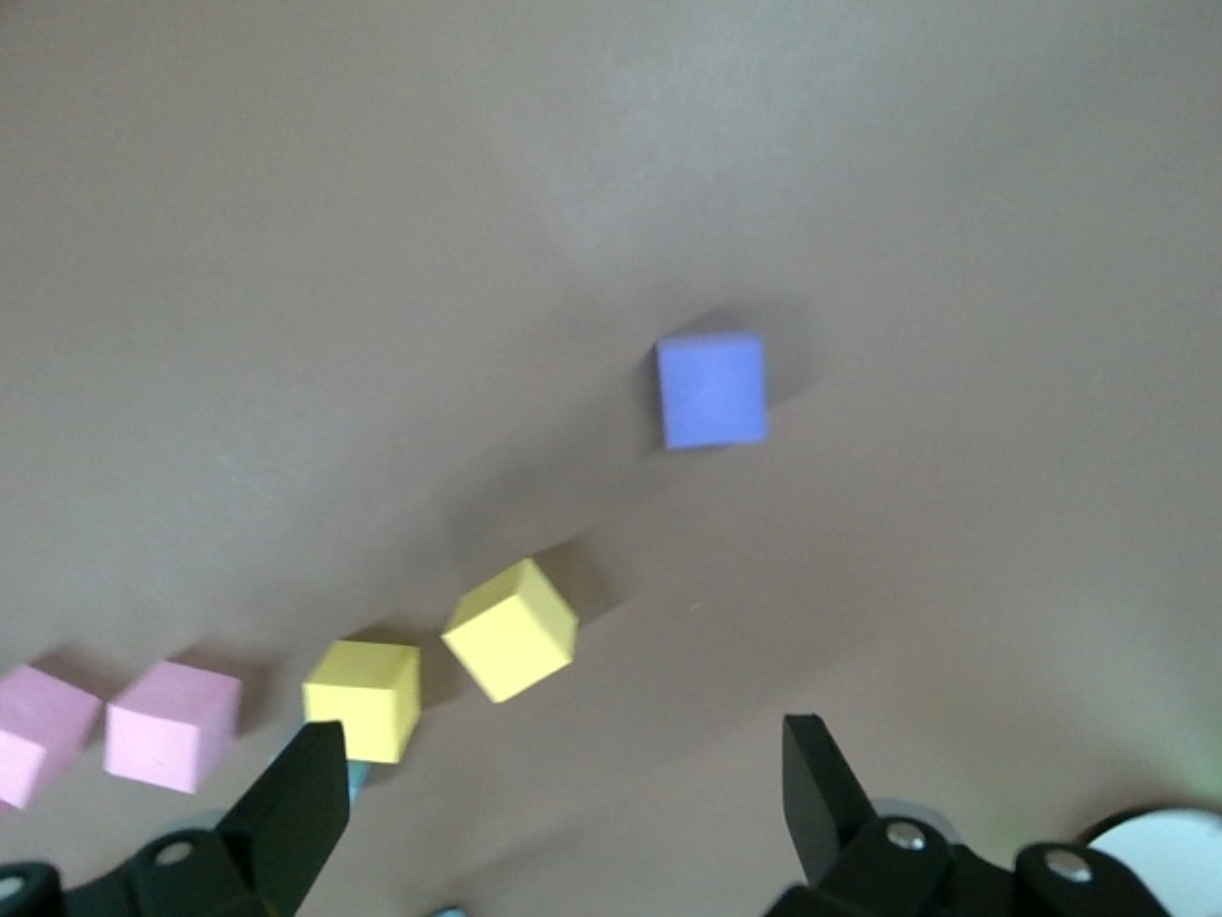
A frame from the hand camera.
(1) From the camera's view, which of left or right makes the statement 'the yellow block at pixel (510,631) lies to the ___ of the pink block at pixel (172,726)' true?
Solution: Right.
(2) Which sideways nudge to the yellow block at pixel (510,631) is the risky one with the pink block at pixel (172,726) nearby, right or left from the camera's view?
Solution: Left.
